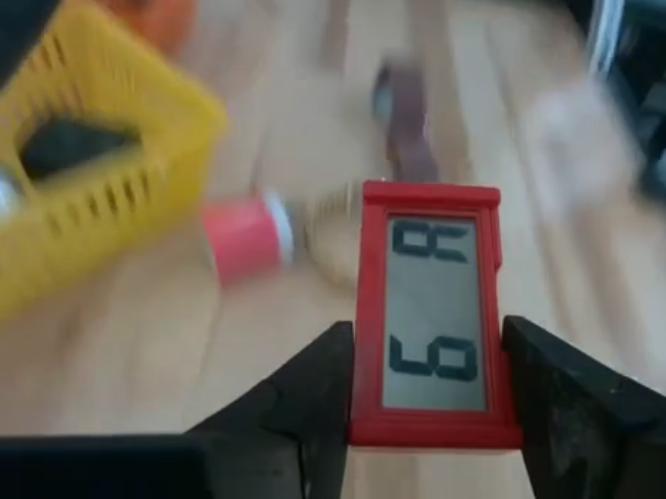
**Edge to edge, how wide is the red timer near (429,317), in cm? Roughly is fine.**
Roughly 3 centimeters

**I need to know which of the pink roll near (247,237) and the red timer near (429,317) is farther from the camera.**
The pink roll

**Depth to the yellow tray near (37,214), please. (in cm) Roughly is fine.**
Roughly 15 centimeters

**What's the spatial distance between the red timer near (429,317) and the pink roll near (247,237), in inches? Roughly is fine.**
Roughly 5 inches

